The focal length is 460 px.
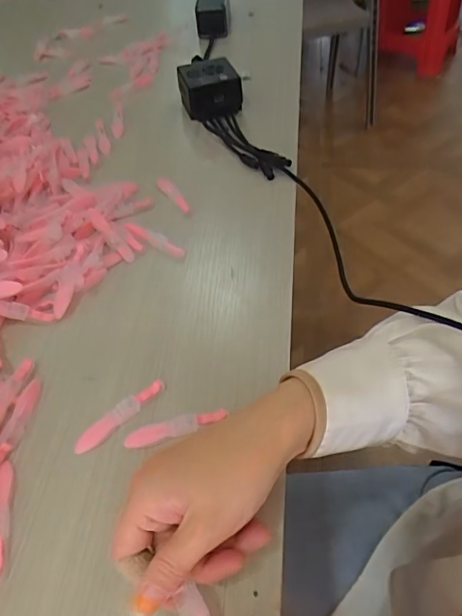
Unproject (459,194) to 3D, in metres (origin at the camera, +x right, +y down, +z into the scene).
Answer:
(0.812, -0.405, 1.648)

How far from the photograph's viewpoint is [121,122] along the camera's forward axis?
2.146 ft

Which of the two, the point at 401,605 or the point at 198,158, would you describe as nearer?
the point at 401,605

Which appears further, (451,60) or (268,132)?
(451,60)

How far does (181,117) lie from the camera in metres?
0.644

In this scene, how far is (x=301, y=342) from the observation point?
1.354 m

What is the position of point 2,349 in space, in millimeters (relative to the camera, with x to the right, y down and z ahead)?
(-202, 36, 408)

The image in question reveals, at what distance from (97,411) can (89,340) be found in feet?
0.233

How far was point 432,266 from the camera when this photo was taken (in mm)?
1445

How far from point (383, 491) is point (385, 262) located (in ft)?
3.418

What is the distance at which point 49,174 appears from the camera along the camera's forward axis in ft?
1.802

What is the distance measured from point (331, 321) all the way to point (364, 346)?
1.042 metres

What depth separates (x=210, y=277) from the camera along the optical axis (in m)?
0.452

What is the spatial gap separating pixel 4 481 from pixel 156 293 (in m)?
0.202

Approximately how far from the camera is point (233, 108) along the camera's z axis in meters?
0.632

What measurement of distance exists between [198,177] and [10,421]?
343 mm

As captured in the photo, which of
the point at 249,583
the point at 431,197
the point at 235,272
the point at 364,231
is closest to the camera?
the point at 249,583

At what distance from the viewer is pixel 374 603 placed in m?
0.433

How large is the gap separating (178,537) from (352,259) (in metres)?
1.232

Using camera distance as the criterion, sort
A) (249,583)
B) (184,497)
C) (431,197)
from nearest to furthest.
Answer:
(184,497) < (249,583) < (431,197)

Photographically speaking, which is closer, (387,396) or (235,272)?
(387,396)

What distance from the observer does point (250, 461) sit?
10.04 inches

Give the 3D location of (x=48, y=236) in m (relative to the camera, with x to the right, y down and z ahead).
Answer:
(-0.187, -0.074, 0.475)
